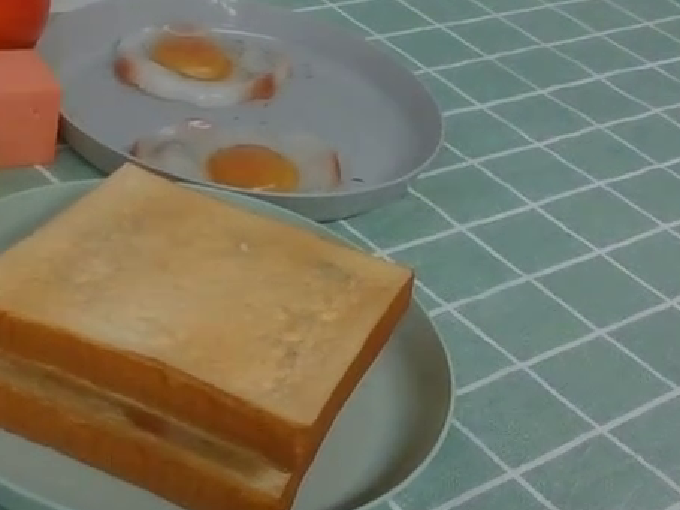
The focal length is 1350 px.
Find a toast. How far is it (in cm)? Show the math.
Pixel: (218, 316)
Edge pixels: (19, 242), (361, 376)
Size in the image = √((361 − 19)² + (376 − 242)²) = 367 px
Physical size ≈ 11.4 cm
Depth = focal length × physical size / size in the image = 1350 × 11.4 / 367 = 41.9 cm
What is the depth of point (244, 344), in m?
0.40
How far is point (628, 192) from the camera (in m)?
0.63
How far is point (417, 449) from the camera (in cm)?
42.5
